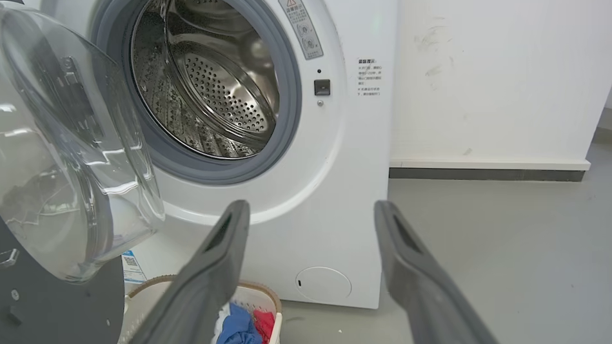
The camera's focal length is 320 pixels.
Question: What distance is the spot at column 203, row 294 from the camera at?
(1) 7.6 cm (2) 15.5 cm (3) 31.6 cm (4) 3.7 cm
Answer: (1) 7.6 cm

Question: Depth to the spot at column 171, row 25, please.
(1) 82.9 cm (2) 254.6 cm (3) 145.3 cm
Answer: (1) 82.9 cm

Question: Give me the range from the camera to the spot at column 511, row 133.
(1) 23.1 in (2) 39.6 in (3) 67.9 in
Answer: (2) 39.6 in

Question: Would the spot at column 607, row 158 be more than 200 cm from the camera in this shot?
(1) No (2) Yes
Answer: (1) No

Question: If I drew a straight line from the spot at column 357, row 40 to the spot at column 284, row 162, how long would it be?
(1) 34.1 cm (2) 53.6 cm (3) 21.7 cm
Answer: (3) 21.7 cm

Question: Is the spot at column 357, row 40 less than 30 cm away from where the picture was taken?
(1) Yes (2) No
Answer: (2) No

